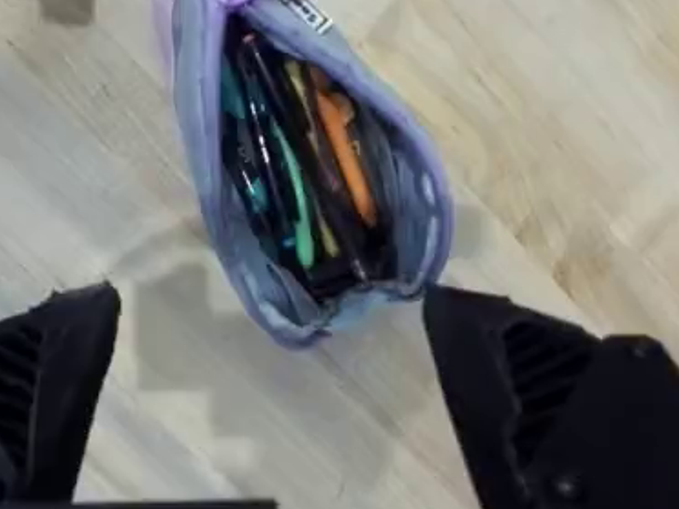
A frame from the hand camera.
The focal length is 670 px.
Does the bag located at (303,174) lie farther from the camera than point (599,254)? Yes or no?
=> no
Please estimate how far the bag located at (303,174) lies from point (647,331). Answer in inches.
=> approximately 9 inches
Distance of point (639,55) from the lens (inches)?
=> approximately 17 inches
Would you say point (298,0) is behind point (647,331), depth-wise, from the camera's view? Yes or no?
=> no
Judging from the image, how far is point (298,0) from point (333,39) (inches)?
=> approximately 1 inch
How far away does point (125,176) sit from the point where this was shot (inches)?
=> approximately 15 inches
